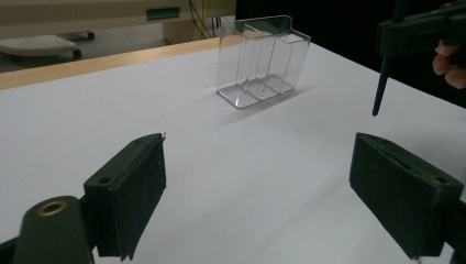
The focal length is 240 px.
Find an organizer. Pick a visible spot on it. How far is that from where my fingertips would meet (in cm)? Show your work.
Where the fingertips would meet: pixel (254, 145), depth ≈ 11.2 cm
Organizer: pixel (262, 61), depth ≈ 29.9 cm
Ahead = object depth − fingertip depth = 29.9 − 11.2 = 18.7 cm
Right of the fingertips ≈ 2.7 cm
Down from the fingertips ≈ -9.5 cm
Distance = √(ahead² + right² + down²) = √(18.7² + 2.7² + (-9.5)²) = 21.1 cm
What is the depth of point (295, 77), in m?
0.373
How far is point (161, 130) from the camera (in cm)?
28.1
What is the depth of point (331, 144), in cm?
29.8
